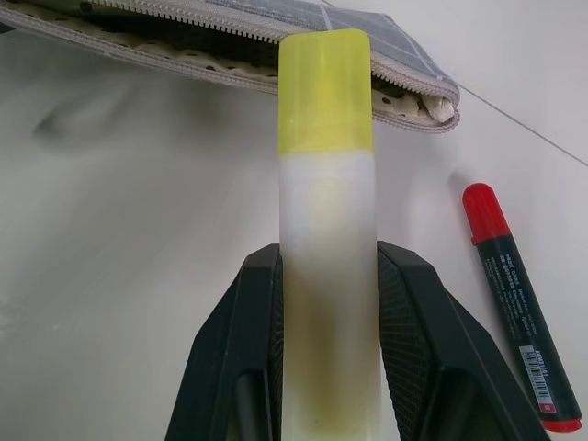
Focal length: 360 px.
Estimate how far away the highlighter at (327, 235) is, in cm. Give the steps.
Real size ≈ 2.3 cm
Opposite edges: (280, 236), (375, 235)
Size in the image = √((375 − 280)² + (236 − 235)²) = 95 px
Depth = focal length × real size / size in the image = 360 × 2.3 / 95 = 8.7 cm
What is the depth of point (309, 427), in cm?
8.5
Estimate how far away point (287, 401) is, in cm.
8.7
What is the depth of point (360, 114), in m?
0.090
